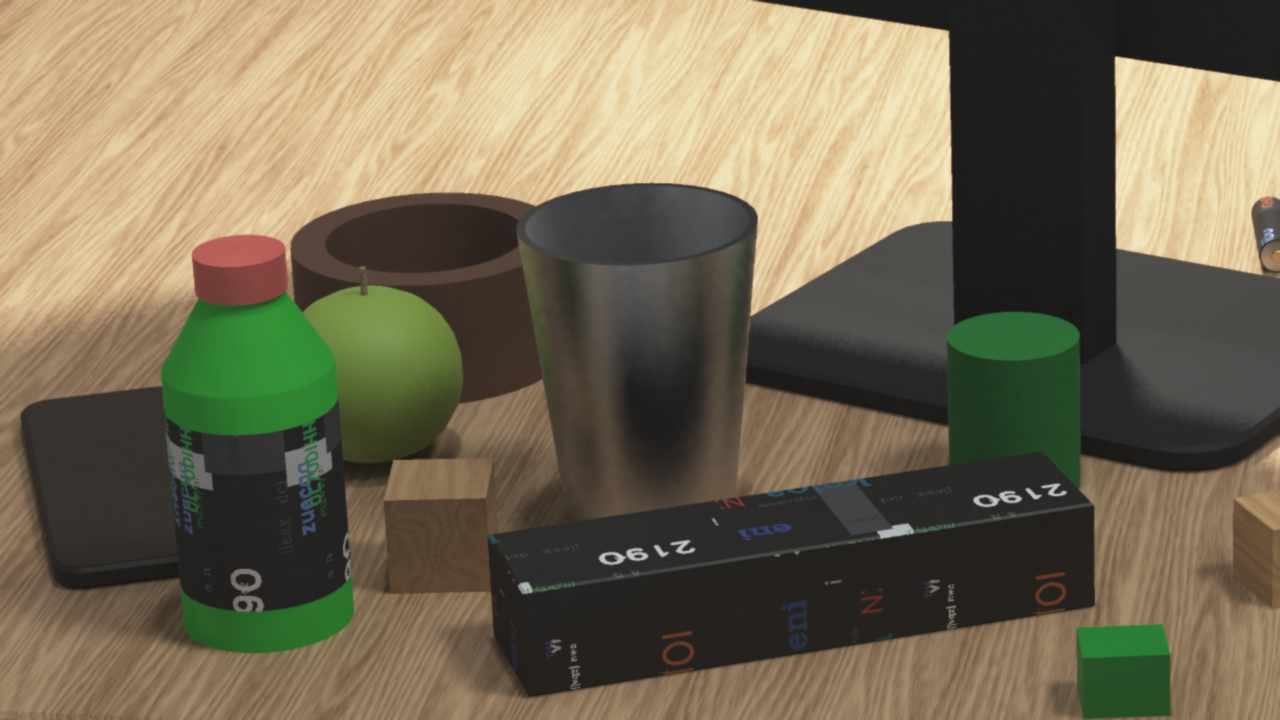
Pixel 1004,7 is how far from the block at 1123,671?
~1.0ft
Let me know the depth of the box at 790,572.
~4.4ft
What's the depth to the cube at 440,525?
~4.6ft
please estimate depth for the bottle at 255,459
~4.5ft
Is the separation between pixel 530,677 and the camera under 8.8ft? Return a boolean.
true
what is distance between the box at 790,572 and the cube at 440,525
~0.4ft
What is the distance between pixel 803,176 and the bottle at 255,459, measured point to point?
~1.6ft
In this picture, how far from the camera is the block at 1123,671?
~4.3ft
